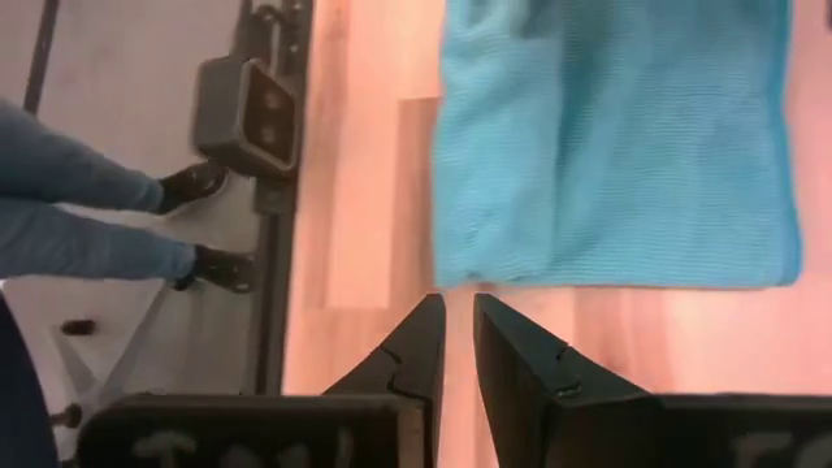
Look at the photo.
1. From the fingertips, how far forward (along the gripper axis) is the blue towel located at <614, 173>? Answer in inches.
around 3.6 in
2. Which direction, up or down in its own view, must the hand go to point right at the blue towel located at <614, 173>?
up
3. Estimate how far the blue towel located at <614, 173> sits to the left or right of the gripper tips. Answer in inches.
right by 3.1 in
